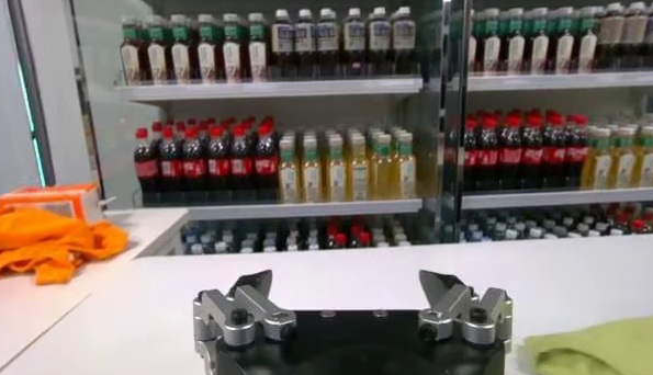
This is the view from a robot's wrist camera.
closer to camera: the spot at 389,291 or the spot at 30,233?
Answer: spot at 389,291
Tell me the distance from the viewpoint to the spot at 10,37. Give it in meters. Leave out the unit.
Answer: 1.502
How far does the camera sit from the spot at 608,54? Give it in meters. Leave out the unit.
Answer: 1.088
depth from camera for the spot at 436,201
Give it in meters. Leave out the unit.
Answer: 1.018
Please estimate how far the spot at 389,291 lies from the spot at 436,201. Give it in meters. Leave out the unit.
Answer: 0.608
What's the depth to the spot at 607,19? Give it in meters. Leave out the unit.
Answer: 1.064
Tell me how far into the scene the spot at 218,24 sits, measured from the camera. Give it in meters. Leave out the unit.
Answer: 1.027
